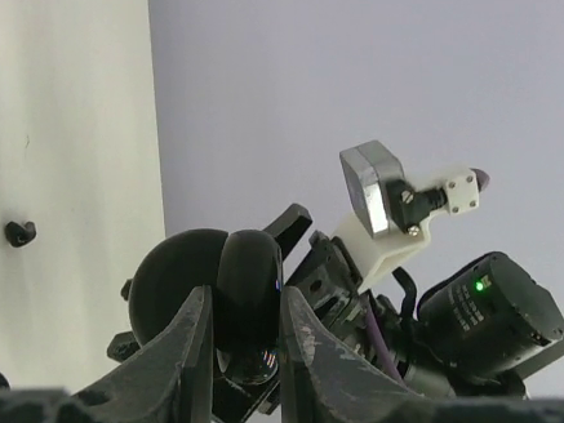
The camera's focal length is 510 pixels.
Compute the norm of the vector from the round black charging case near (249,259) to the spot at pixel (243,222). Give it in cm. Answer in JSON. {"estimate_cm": 63.0}
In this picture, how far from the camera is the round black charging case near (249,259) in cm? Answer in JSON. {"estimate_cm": 14.6}
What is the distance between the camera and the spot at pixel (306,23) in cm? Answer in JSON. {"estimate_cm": 73.2}
